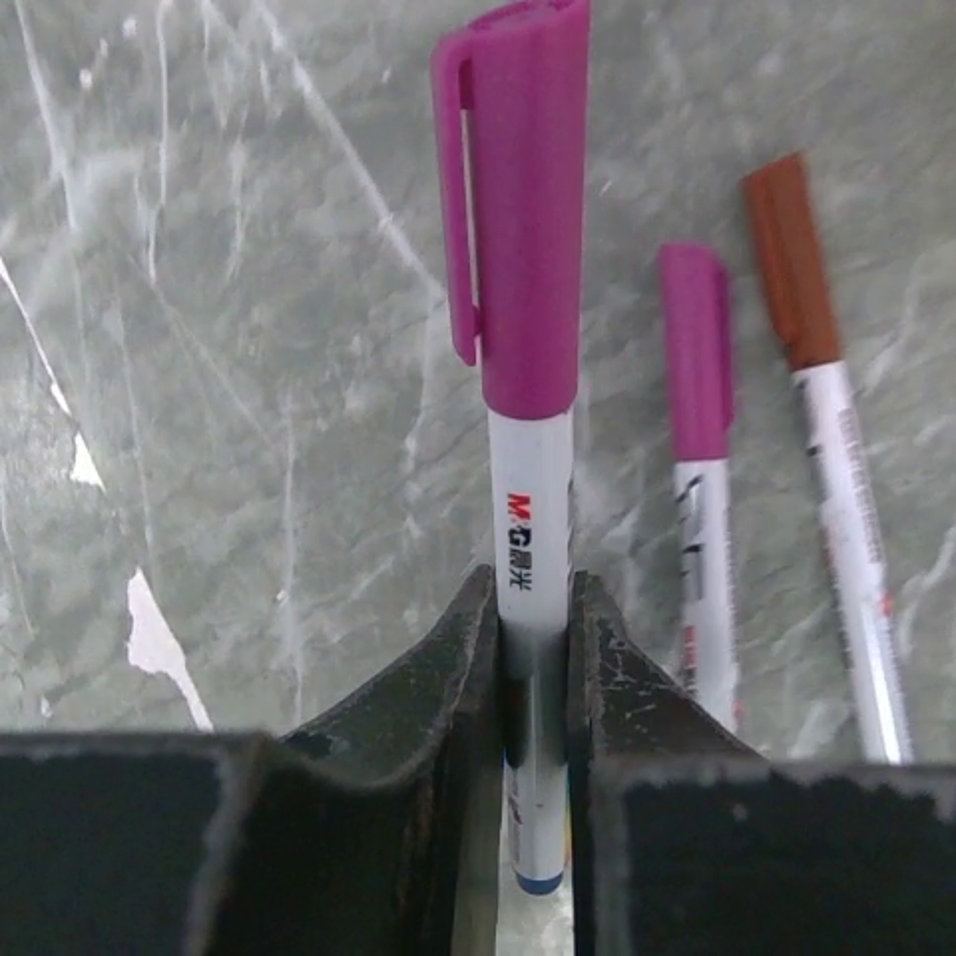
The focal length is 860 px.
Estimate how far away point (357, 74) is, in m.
0.17
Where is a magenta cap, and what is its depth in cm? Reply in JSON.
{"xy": [508, 64], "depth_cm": 7.5}
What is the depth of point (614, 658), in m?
0.10
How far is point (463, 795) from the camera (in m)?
0.07
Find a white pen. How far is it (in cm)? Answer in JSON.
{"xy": [690, 269], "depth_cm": 16.2}
